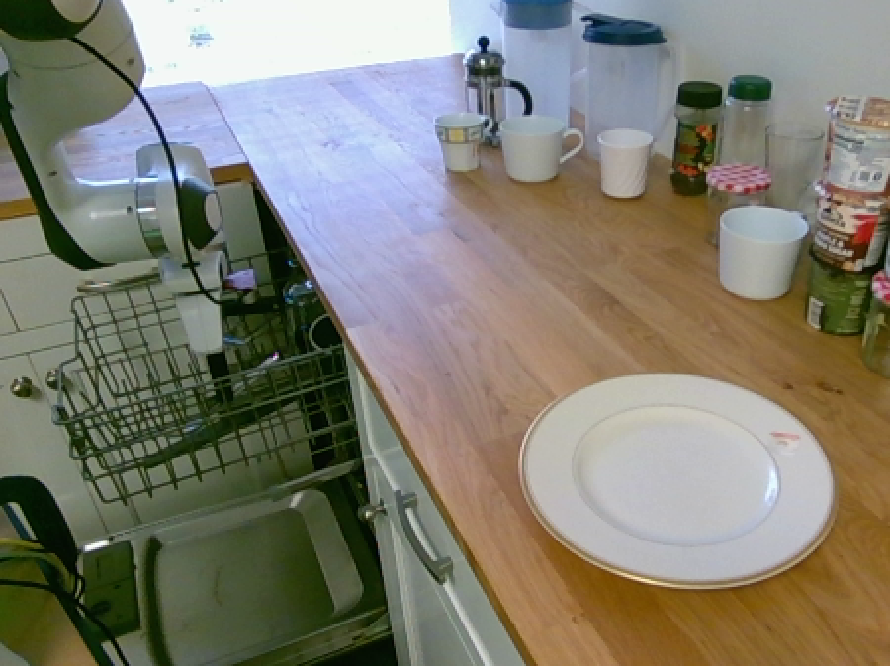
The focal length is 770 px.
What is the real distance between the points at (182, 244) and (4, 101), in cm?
22.2
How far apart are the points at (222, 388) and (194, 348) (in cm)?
12.7
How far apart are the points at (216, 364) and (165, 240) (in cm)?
22.8
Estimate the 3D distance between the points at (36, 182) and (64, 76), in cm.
17.4
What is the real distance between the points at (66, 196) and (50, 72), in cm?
19.8
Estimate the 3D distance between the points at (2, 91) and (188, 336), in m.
0.33
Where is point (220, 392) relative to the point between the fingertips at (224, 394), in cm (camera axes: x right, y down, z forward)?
0.1, -0.4, -1.4
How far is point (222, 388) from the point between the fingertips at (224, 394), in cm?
1.9
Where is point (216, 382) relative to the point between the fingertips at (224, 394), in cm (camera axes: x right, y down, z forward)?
-0.1, -1.8, -2.3
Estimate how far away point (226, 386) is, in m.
1.08
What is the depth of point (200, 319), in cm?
95.7
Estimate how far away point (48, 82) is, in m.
0.68
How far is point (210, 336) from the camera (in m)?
0.96
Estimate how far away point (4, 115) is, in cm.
73.1
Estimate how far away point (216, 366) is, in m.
1.06
